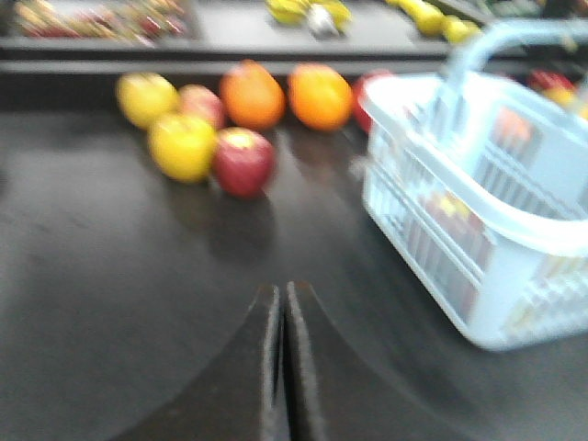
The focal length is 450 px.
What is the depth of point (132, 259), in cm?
46.8
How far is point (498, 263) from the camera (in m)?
0.344
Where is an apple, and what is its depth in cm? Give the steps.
Pixel: (243, 163)
Opposite edges: (238, 197), (249, 129)
Span in the image = sqrt((249 - 238)^2 + (197 - 129)^2) = 69 px
Actual span ≈ 9.0 cm
Depth = focal length * actual span / span in the image = 450 * 9.0 / 69 = 58.7 cm
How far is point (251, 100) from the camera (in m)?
0.684
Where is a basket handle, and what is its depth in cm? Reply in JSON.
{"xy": [507, 34], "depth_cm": 34.0}
